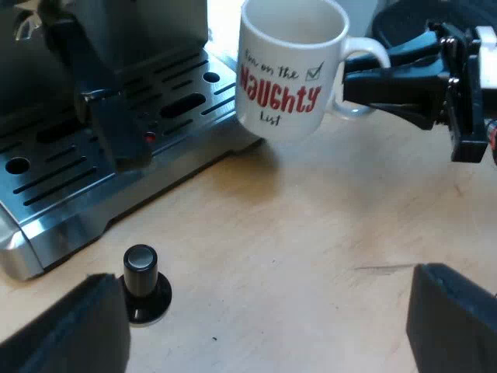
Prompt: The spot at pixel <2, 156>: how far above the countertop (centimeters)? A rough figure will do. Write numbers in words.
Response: six centimetres

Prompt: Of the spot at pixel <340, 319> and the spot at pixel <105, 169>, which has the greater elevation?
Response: the spot at pixel <105, 169>

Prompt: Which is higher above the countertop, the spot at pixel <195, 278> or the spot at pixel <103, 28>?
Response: the spot at pixel <103, 28>

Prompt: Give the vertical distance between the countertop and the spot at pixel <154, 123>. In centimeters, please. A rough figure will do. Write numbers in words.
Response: five centimetres

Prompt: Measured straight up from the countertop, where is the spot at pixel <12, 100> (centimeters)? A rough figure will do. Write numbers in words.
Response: eight centimetres

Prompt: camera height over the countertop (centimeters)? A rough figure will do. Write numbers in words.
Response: thirty-eight centimetres

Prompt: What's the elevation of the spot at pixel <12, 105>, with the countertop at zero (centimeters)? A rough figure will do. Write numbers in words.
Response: seven centimetres

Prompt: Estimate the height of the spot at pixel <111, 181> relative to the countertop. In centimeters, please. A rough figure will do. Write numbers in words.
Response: five centimetres

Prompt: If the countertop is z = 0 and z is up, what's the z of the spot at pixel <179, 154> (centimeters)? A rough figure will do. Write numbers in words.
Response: five centimetres

